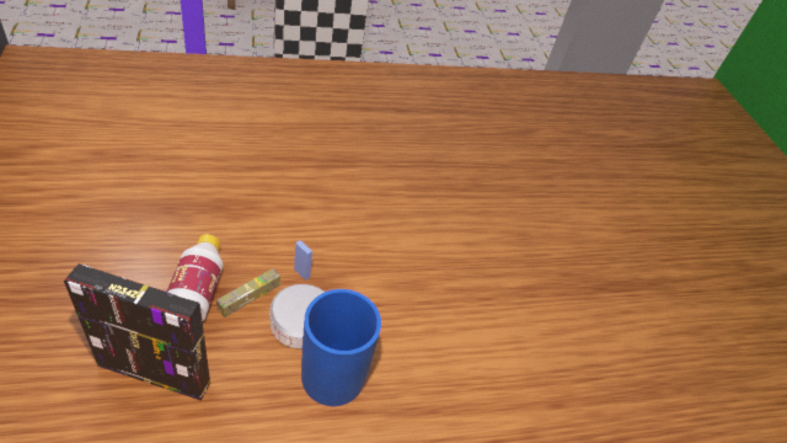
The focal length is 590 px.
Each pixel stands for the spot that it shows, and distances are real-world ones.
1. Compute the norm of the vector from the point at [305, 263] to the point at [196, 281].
15 centimeters.
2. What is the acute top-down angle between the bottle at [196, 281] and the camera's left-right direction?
86°.
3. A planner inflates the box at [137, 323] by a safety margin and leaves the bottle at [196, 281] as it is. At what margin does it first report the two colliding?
6 centimeters.
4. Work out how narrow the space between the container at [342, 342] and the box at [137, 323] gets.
11 centimeters.
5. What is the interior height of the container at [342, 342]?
13 centimeters.
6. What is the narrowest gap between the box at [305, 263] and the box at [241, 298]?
3 centimeters.
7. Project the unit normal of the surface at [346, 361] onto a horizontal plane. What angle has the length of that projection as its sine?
90°.
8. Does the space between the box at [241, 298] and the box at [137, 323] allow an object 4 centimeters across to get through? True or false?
True.
